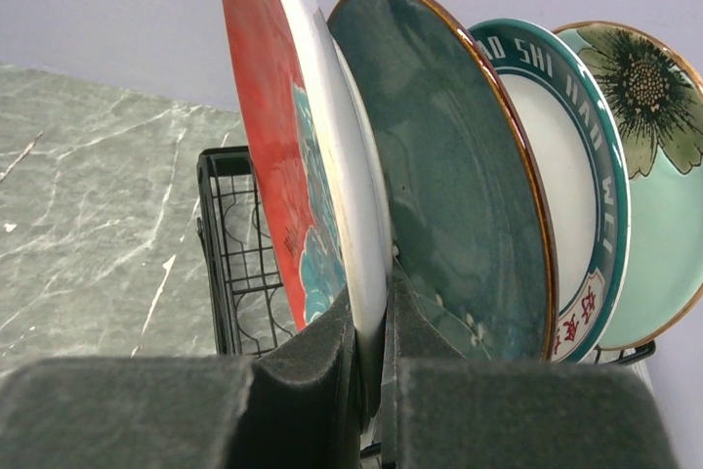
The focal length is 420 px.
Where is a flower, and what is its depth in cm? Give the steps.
Pixel: (659, 107)
Opposite edges: (621, 28), (682, 173)
Apparent size = sqrt((682 - 621)**2 + (173 - 28)**2) = 157 px
Physical size ~ 8.0 cm
Distance = focal length * physical size / apparent size = 420 * 8.0 / 157 = 21.4 cm
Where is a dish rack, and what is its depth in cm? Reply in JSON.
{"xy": [254, 326], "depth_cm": 47.6}
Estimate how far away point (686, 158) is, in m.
0.206
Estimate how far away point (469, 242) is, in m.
0.164
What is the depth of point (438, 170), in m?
0.169
